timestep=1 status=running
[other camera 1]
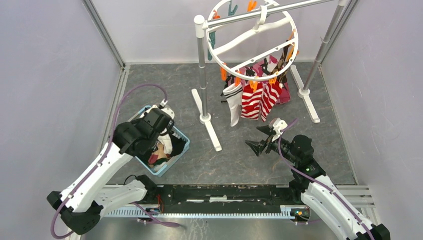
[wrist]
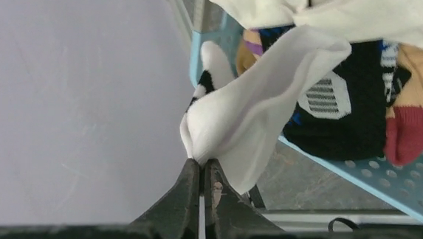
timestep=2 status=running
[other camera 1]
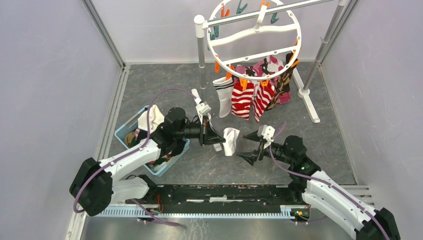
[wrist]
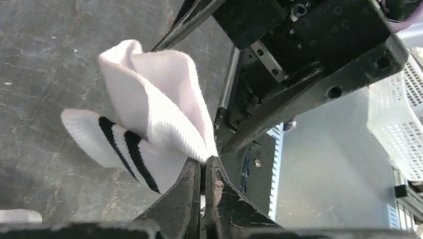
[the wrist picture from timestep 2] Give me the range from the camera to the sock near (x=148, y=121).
The sock near (x=148, y=121) has a depth from the camera of 13.5 centimeters.
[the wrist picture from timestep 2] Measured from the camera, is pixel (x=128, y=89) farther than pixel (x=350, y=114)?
no
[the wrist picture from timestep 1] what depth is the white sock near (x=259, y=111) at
The range from the camera to the white sock near (x=259, y=111) is 14.6 centimeters.
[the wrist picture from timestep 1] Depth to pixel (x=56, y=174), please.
Along the camera's viewing axis, pixel (x=56, y=174) is 38.1 centimeters out.
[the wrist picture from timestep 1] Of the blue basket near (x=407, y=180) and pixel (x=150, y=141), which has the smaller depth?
Checking the blue basket near (x=407, y=180) against pixel (x=150, y=141), the one with less depth is the blue basket near (x=407, y=180).
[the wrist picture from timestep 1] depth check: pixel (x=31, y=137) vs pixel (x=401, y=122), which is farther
Measured from the camera, the farther of pixel (x=31, y=137) and pixel (x=401, y=122) is pixel (x=31, y=137).
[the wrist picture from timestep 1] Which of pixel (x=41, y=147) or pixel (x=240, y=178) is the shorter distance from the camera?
Of pixel (x=41, y=147) and pixel (x=240, y=178), the lower depth value goes to pixel (x=240, y=178).
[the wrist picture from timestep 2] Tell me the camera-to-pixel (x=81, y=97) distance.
Pixel (x=81, y=97) is at a depth of 32.7 centimeters.
